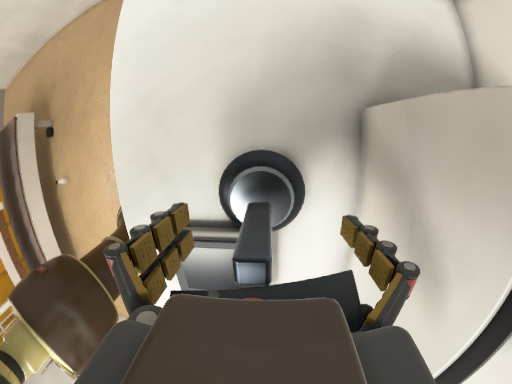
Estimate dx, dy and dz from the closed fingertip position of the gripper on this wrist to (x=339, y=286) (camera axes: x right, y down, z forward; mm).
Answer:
(36, 20, -76)

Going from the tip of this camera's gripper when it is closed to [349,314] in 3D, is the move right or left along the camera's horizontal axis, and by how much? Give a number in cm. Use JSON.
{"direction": "right", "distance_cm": 3.9}

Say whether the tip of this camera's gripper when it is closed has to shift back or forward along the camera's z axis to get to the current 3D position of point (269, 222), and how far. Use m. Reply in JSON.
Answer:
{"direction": "back", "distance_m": 0.025}

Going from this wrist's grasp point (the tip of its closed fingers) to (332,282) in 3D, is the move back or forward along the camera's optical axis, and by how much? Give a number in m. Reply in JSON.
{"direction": "back", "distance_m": 0.074}

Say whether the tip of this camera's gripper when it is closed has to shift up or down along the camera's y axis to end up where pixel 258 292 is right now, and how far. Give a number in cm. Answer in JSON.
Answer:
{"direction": "down", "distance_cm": 2.5}

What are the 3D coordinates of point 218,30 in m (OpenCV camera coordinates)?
(-0.049, -0.210, 0.194)

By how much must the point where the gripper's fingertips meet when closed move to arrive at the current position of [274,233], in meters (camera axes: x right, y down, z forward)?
(0.017, 0.027, 0.100)

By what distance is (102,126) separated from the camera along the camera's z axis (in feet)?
3.514

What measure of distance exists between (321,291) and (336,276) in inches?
0.45

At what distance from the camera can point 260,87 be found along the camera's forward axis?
0.706ft

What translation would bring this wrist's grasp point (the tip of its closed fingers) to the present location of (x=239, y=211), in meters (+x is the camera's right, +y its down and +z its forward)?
(-0.027, -0.007, 0.059)

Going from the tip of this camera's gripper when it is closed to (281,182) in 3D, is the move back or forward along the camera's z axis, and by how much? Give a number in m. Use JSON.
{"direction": "forward", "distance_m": 0.047}

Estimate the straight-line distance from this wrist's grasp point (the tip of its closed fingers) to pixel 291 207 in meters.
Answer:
0.067

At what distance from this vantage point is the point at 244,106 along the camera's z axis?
0.731 ft

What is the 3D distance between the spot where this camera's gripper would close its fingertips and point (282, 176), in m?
0.070

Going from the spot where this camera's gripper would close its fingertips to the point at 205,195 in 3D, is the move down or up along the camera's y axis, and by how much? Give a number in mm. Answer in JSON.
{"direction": "up", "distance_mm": 25}

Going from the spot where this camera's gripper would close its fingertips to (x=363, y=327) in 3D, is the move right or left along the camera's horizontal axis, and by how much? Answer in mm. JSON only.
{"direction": "right", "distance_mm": 35}

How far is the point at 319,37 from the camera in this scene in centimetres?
19.0

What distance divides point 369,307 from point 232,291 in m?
0.076
